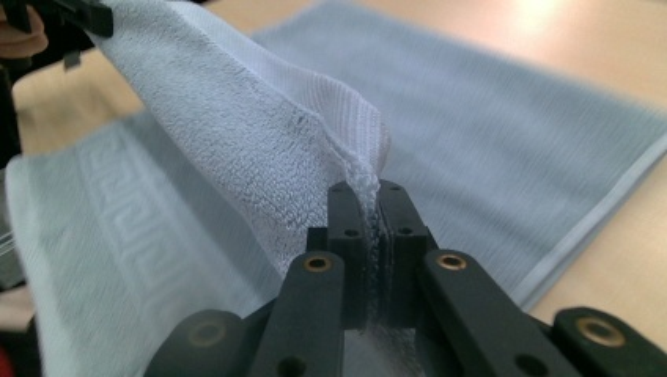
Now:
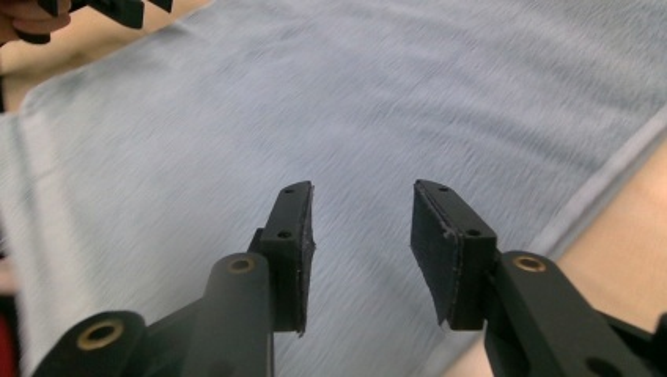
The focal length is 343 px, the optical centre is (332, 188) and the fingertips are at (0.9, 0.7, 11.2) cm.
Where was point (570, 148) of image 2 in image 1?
[527, 229]
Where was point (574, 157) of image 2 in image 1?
[531, 239]
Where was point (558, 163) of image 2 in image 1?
[517, 243]
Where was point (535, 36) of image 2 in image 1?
[506, 120]
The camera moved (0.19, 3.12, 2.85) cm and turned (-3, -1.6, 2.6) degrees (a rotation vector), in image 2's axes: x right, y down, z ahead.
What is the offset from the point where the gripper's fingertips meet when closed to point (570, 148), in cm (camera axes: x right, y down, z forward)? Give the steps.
In image 1: (527, 229)
Lens distortion: small
With the camera's turn undone = (527, 229) rotated by (3, 1.6, -2.6) degrees = (540, 202)
Disparity in y = 202 - 148 = 54 px
Pixels from centre = 202 - 188 = 14 px
Depth = (focal length * move down - pixels from centre * move ahead) / disparity = (343 * 3.12 - 14 * 2.85) / 54 = (1070.16 - 39.9) / 54 = 1030.26 / 54 = 19.1 cm
Right of the camera = (x - centre x) * depth / focal length = (570 - 332) * 19.1 / 343 = 13.3 cm
Down from the camera = (y - centre y) * depth / focal length = (148 - 188) * 19.1 / 343 = -2.2 cm
From the fingertips = (right, down, depth) - fingertips = (13.3, -2.2, 19.1) - (0.9, 0.7, 11.2) = (12.4, -2.9, 7.9) cm
Between the fingers? no
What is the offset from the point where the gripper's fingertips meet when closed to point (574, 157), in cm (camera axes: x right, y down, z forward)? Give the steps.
In image 1: (531, 239)
Lens distortion: small
With the camera's turn undone = (531, 239) rotated by (3, 1.6, -2.6) degrees = (545, 212)
Disparity in y = 212 - 157 = 55 px
Pixels from centre = 212 - 188 = 24 px
Depth = (focal length * move down - pixels from centre * move ahead) / disparity = (343 * 3.12 - 24 * 2.85) / 55 = (1070.16 - 68.4) / 55 = 1001.76 / 55 = 18.2 cm
Right of the camera: about 13.0 cm
Down from the camera: about -1.6 cm
From the fingertips = (right, down, depth) - fingertips = (13.0, -1.6, 18.2) - (0.9, 0.7, 11.2) = (12.1, -2.3, 7.0) cm
Between the fingers? no
